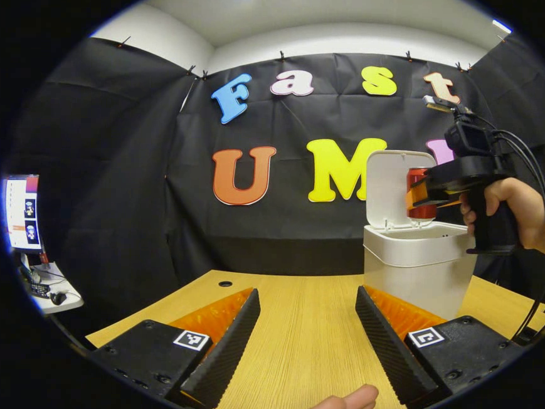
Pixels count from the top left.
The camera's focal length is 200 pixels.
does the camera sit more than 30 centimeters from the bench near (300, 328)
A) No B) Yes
B) Yes

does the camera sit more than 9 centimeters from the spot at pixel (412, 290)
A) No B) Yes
B) Yes

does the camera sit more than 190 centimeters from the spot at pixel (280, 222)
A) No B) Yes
A) No

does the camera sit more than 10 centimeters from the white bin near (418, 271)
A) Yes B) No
A) Yes

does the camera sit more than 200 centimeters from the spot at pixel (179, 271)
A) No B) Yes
A) No

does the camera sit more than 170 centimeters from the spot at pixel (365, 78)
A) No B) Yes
A) No

